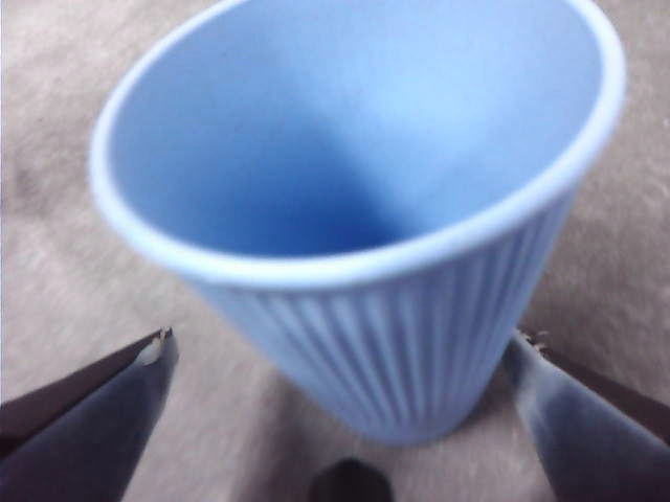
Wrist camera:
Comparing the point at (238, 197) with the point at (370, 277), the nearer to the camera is the point at (370, 277).
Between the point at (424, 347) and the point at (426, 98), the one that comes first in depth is the point at (424, 347).
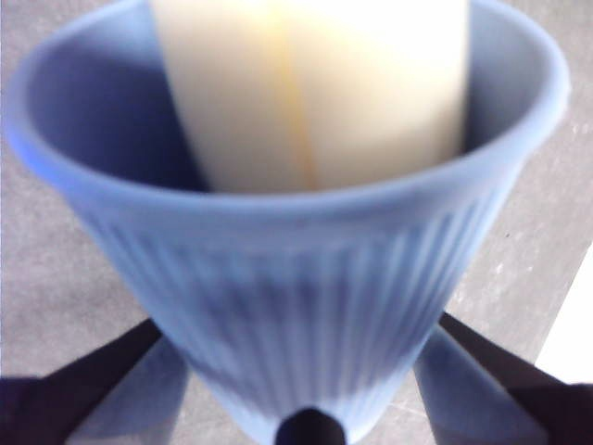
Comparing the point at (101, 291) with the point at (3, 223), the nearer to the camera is the point at (3, 223).
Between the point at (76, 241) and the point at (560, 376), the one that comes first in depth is the point at (76, 241).
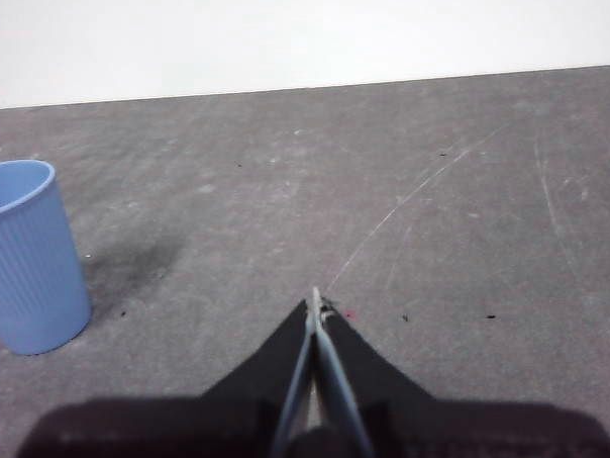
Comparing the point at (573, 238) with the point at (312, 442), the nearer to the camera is the point at (312, 442).
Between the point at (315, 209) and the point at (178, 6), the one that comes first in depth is the point at (315, 209).
